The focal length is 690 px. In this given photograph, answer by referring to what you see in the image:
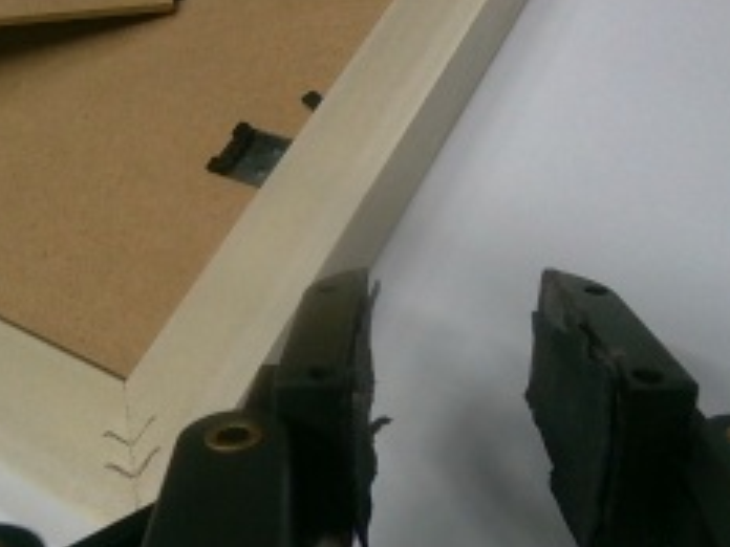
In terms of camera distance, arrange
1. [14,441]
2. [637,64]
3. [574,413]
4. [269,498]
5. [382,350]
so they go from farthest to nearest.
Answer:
[637,64], [382,350], [14,441], [574,413], [269,498]

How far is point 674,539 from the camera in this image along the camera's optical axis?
0.072 meters

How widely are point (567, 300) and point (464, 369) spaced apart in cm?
4.6

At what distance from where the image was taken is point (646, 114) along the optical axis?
0.158 metres

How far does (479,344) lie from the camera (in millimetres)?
136

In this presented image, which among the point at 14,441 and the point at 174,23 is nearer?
the point at 14,441

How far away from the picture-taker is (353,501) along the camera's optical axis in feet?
0.244

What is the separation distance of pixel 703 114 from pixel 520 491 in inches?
3.82

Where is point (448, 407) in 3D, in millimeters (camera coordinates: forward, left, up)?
(130, -16, -26)

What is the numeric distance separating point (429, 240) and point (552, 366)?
63mm

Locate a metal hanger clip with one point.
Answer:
(247, 155)

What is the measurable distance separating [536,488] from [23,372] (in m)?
0.094

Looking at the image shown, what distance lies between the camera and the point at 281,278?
0.385ft

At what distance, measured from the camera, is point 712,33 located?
16.7cm

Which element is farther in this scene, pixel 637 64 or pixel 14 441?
pixel 637 64

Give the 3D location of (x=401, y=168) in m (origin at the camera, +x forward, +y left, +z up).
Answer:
(0.144, -0.008, 0.022)

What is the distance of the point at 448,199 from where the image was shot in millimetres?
157

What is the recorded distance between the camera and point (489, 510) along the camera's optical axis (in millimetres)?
118
